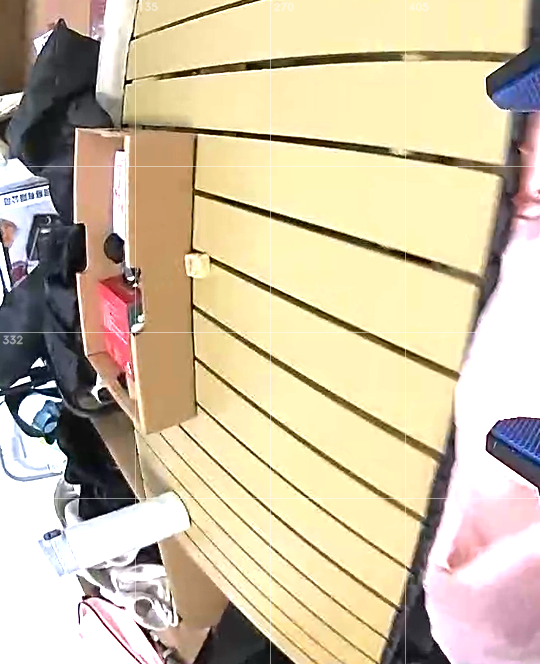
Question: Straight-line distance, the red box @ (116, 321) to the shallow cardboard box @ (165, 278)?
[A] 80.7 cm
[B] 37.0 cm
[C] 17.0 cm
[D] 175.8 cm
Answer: C

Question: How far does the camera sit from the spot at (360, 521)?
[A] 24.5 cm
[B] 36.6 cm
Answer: B

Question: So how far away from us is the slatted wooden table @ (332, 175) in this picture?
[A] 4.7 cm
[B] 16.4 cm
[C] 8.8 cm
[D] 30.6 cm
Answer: D

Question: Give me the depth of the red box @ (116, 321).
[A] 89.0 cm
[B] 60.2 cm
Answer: B

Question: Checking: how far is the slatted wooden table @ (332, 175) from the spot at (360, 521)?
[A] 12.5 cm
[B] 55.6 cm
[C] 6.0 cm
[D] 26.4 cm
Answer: D

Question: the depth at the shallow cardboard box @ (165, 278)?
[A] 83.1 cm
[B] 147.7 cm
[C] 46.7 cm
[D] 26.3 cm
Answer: C

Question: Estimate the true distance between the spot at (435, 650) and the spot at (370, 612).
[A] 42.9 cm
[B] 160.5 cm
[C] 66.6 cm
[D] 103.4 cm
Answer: C

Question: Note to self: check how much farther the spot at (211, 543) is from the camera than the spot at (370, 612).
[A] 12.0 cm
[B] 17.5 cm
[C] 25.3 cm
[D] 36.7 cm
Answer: C

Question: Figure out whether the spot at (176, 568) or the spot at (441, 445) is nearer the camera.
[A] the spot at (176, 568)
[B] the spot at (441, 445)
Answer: B

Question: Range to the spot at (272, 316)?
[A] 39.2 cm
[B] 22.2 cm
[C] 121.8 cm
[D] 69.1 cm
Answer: A

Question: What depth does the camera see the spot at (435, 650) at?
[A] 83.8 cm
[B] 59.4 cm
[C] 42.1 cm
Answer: A

